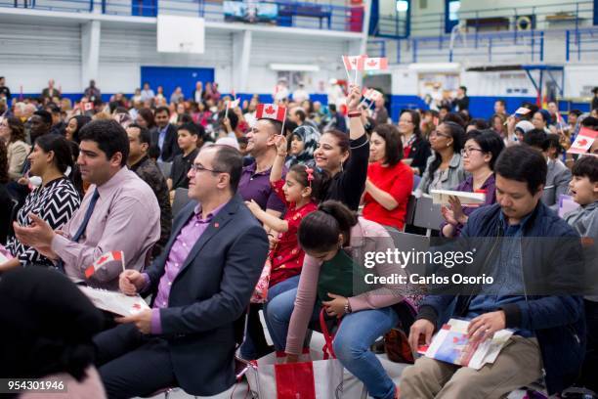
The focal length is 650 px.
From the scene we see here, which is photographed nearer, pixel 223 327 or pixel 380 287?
pixel 223 327

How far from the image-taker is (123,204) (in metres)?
3.07

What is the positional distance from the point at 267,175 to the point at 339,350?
1.51 meters

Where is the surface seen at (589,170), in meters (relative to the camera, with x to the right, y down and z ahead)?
(1.53, -0.15, 3.43)

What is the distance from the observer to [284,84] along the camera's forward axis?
2189cm

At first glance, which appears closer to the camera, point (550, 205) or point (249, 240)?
point (249, 240)

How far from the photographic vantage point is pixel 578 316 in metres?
2.52

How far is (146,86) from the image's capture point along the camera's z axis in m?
18.2

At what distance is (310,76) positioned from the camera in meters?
22.6

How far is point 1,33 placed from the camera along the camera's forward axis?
15.3 m

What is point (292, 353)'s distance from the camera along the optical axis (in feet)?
10.5

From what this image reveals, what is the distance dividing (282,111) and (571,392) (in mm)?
2580

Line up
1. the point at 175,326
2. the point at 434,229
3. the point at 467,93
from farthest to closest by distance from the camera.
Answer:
the point at 467,93, the point at 434,229, the point at 175,326

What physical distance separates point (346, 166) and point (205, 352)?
1639 millimetres

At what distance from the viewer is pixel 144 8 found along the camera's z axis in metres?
18.2

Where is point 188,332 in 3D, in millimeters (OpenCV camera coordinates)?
(-434, 522, 2562)

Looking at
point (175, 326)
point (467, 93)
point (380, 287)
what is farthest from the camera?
point (467, 93)

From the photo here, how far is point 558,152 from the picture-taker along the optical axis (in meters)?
5.59

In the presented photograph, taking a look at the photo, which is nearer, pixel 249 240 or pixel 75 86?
pixel 249 240

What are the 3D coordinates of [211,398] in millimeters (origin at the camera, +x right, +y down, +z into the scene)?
(-467, 1061, 3490)

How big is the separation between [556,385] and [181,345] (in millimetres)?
1469

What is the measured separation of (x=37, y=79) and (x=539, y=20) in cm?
1479

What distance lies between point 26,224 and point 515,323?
2.63m
